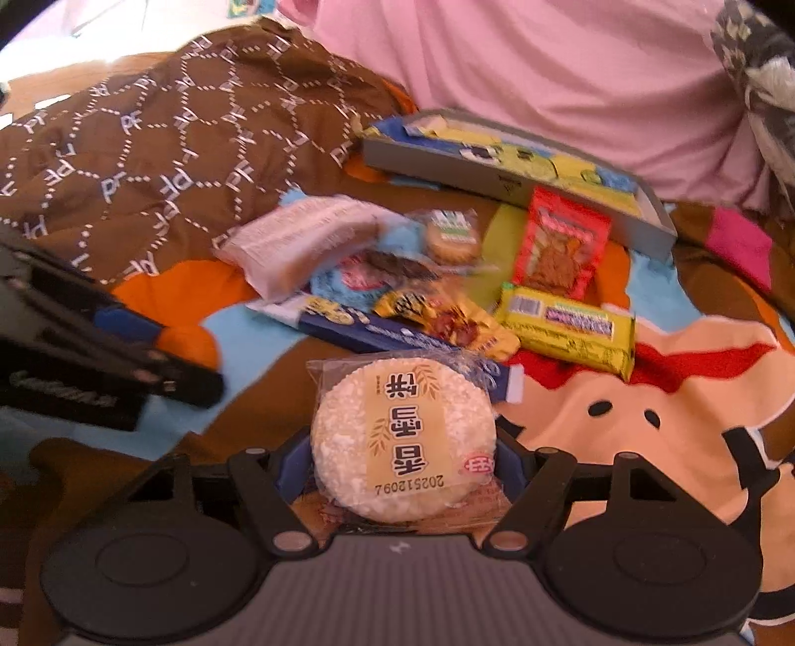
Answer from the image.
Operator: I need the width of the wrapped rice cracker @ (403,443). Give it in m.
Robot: Just about 0.062 m.
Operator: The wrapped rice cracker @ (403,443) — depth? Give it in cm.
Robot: 11.6 cm or so.
